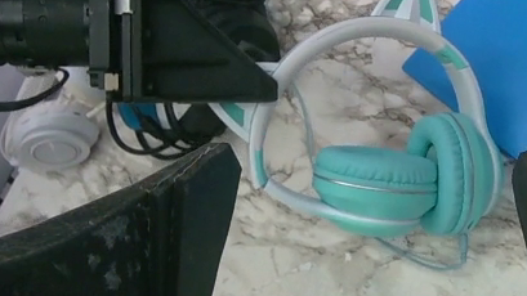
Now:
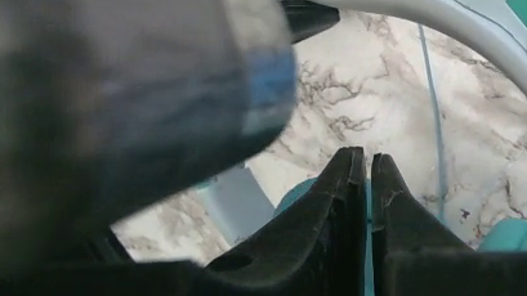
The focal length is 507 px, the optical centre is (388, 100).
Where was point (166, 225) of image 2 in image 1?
out of view
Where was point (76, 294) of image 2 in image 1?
on the gripper
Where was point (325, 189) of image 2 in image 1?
on the gripper
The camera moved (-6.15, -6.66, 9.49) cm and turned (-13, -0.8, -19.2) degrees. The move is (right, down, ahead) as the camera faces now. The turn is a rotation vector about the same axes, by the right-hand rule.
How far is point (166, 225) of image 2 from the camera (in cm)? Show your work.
In image 1: out of view, so can't triangulate
Estimated depth ≈ 41.0 cm
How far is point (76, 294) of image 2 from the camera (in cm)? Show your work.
In image 1: it moves with the camera, so can't triangulate
Estimated depth ≈ 3.2 cm
